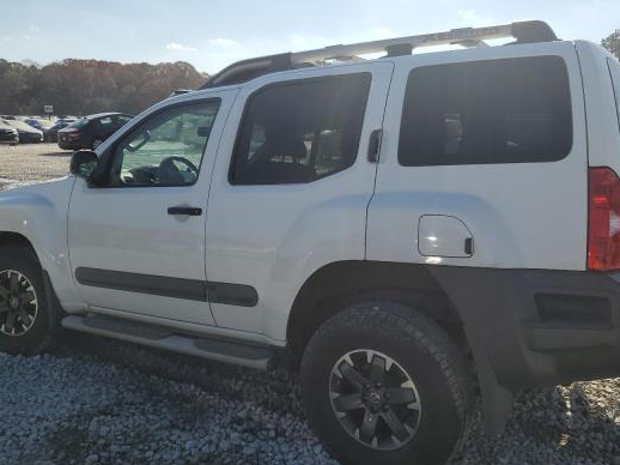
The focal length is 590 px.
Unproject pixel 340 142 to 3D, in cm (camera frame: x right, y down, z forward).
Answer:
(16, -46, 300)

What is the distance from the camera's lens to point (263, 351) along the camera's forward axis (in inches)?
129

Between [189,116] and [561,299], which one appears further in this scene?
[189,116]

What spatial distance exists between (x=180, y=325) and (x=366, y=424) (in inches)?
55.6

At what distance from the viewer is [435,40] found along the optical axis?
3110mm

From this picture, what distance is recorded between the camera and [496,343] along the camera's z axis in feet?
8.17

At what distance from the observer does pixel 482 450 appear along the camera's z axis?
3054 millimetres

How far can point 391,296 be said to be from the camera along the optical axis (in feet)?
9.46

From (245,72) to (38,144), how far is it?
34.7 metres

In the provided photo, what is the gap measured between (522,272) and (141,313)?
242cm

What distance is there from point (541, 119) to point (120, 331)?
2.80 m

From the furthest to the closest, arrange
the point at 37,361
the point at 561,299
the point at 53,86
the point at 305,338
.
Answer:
the point at 53,86
the point at 37,361
the point at 305,338
the point at 561,299

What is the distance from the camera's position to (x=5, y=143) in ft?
104

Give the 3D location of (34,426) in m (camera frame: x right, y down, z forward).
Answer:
(-1.57, 1.10, 3.36)

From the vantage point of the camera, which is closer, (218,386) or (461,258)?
(461,258)

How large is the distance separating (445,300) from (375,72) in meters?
1.18

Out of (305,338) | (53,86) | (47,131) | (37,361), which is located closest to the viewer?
(305,338)

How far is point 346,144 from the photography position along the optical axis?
2969 mm

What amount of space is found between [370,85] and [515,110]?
29.2 inches

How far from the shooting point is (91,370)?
417 centimetres

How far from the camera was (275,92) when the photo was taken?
3365 millimetres

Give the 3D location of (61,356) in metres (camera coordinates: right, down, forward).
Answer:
(-1.85, 0.93, 4.42)

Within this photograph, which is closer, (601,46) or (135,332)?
(601,46)
